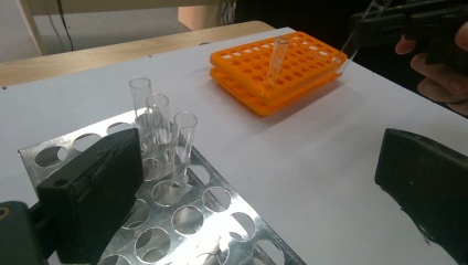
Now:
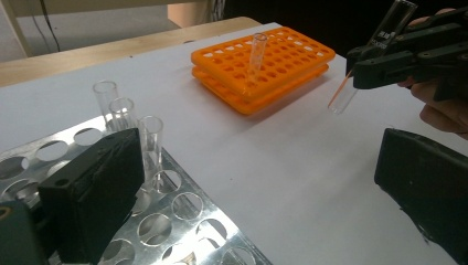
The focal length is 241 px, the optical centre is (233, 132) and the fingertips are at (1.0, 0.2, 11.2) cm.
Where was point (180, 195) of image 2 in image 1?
[207, 190]
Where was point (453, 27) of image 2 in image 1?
out of view
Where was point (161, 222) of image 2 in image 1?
[191, 214]
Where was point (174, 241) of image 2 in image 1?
[206, 231]
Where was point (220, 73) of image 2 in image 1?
[239, 74]
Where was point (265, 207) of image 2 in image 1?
[283, 205]
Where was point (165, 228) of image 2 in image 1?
[195, 219]
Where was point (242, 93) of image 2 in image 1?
[260, 94]
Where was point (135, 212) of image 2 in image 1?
[167, 203]
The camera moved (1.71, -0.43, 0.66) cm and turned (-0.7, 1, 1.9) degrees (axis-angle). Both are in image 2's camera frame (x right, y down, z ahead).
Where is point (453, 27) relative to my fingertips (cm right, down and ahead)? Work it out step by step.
In image 1: out of view, so can't triangulate
Estimated depth ≈ 19.3 cm
Right of the camera = (x − centre x) × depth ÷ focal length = (453 − 233) × 19.3 ÷ 241 = 17.6 cm
Down from the camera = (y − centre y) × depth ÷ focal length = (27 − 132) × 19.3 ÷ 241 = -8.4 cm
Offset = (right, down, depth) − fingertips = (17.6, -8.4, 19.3) − (1.0, 0.2, 11.2) = (16.6, -8.6, 8.1) cm
Would the fingertips close on that exact spot? no
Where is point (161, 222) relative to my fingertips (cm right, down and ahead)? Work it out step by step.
In image 1: (191, 214)
Lens distortion: small
Corrected for the turn = (191, 214) rotated by (0.7, -1, -1.9) degrees = (190, 212)
Shift in x = 190 − 161 = 29 px
Pixels from centre = 190 − 233 = -43 px
Depth = (focal length × move right − pixels from centre × move ahead) ÷ shift = (241 × 1.71 − (-43) × 0.66) ÷ 29 = (412.11 − (-28.38)) ÷ 29 = 440.49 ÷ 29 = 15.2 cm
Right of the camera = (x − centre x) × depth ÷ focal length = (161 − 233) × 15.2 ÷ 241 = -4.5 cm
Down from the camera = (y − centre y) × depth ÷ focal length = (222 − 132) × 15.2 ÷ 241 = 5.7 cm
Offset = (right, down, depth) − fingertips = (-4.5, 5.7, 15.2) − (1.0, 0.2, 11.2) = (-5.5, 5.5, 4.0) cm
Would the fingertips close on that exact spot? no
